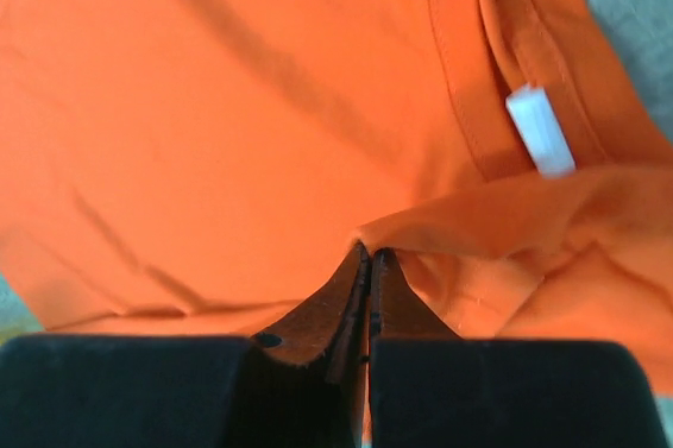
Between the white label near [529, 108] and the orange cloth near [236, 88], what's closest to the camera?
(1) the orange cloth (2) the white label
(2)
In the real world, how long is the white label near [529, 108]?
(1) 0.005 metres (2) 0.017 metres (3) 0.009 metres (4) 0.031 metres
(4)
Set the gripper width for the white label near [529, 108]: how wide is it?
0.012 metres
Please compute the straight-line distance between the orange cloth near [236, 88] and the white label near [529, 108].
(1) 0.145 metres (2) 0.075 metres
(1)
